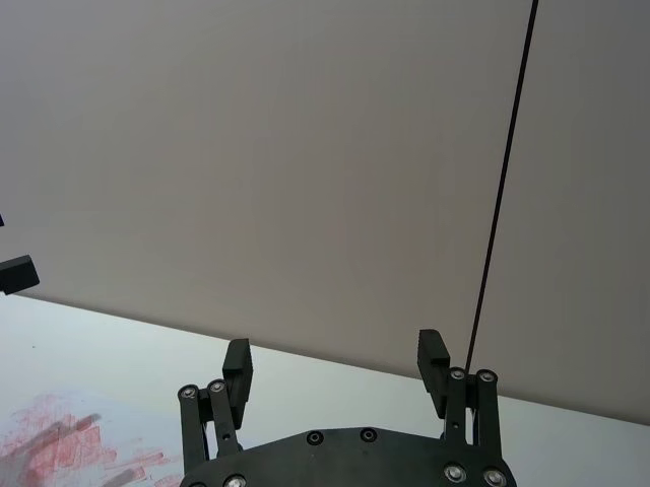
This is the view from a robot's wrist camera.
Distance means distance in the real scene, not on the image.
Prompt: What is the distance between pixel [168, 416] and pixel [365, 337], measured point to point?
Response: About 21.6 cm.

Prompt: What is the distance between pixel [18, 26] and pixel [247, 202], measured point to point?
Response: About 32.3 cm.

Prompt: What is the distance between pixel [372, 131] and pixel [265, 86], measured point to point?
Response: About 11.2 cm.

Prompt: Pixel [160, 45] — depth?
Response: About 40.1 cm.

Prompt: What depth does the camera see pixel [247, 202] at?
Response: About 43.2 cm.

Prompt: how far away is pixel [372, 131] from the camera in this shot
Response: About 36.9 cm.

